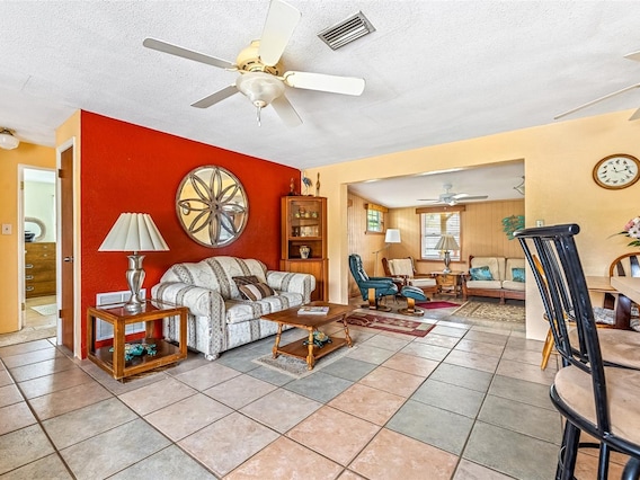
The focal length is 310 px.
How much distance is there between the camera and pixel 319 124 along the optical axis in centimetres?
330

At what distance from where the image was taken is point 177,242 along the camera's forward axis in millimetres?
3626

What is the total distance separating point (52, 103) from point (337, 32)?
105 inches

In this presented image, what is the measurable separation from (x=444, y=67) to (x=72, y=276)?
12.5 ft

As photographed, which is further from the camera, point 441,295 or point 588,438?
point 441,295

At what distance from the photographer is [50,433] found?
5.66ft

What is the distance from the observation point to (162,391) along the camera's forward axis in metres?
2.22

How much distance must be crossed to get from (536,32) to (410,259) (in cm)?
563

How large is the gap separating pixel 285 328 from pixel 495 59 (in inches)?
126

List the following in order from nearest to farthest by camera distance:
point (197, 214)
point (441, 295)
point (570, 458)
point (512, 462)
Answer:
point (570, 458), point (512, 462), point (197, 214), point (441, 295)

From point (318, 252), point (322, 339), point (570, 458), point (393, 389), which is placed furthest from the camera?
point (318, 252)

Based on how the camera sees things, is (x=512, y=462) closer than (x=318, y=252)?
Yes

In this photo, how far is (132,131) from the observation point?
10.5ft

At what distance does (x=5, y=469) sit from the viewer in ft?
4.75

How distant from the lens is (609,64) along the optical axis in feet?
7.33

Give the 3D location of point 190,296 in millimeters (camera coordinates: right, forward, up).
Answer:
(-1200, 2819, -529)

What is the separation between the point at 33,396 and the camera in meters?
2.14

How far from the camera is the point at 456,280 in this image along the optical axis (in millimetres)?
6299

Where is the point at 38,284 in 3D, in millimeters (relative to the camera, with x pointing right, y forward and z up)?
(-5494, 5886, -871)

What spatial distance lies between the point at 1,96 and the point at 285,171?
10.9 feet

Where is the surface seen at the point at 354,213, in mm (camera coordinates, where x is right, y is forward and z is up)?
(727, 6552, 564)

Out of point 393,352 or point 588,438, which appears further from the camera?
point 393,352

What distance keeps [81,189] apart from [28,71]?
988mm
